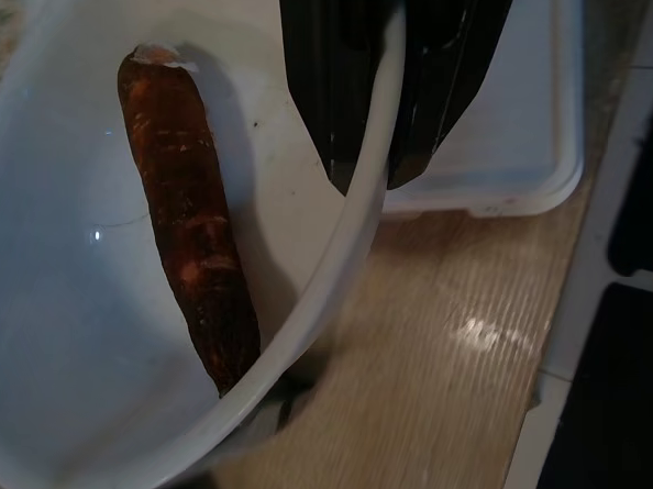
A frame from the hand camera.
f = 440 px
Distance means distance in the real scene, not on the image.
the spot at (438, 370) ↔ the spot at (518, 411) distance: 1.4 in
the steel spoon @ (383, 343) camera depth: steel spoon not found
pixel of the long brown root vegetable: (196, 243)
